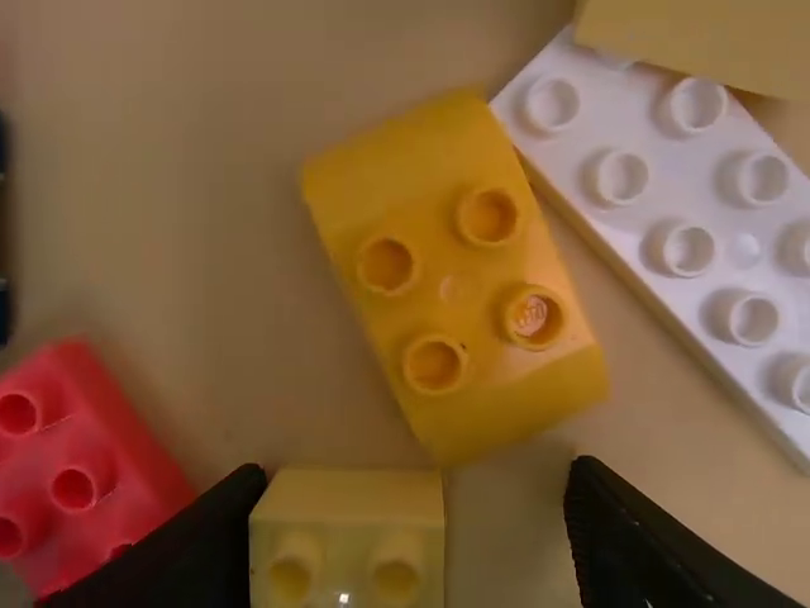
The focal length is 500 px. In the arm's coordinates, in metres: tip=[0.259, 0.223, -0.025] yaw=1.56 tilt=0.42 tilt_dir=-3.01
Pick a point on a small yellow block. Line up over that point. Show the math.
Small yellow block: at (348, 525)
Spot straight below the gripper: (418, 488)
Gap right in the picture: about -0.010 m
Gap up in the picture: about 0.000 m
Picture right, in the arm's axes = (cos(yaw), sin(yaw)) = (cos(1.56), sin(1.56)) = (0.011, 1.000)
Picture up, in the arm's axes = (-sin(yaw), cos(yaw)) = (-1.000, 0.011)
Move = gap right * picture right + gap up * picture up = -0.010 * (0.011, 1.000) + 0.000 * (-1.000, 0.011) = (0.000, -0.010) m
New position = tip + move = (0.259, 0.223) + (0.000, -0.010) = (0.259, 0.213) m
Distance to move = sqrt(0.000^2 + (-0.010)^2) = 0.010 m
Lined up before the move (within 0.02 m)? 0.010 < 0.02, so yes
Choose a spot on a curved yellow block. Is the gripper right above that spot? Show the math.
Curved yellow block: at (449, 271)
Spot straight below the gripper: (418, 488)
Gap right in the picture: about 0.007 m
Gap up in the picture: about 0.041 m
Picture right, in the arm's axes = (cos(yaw), sin(yaw)) = (cos(1.56), sin(1.56)) = (0.011, 1.000)
Picture up, in the arm's axes = (-sin(yaw), cos(yaw)) = (-1.000, 0.011)
Move = gap right * picture right + gap up * picture up = 0.007 * (0.011, 1.000) + 0.041 * (-1.000, 0.011) = (-0.041, 0.007) m
New position = tip + move = (0.259, 0.223) + (-0.041, 0.007) = (0.218, 0.230) m
Distance to move = sqrt((-0.041)^2 + 0.007^2) = 0.042 m
Lined up (within 0.02 m)? 0.042 >= 0.02, so no
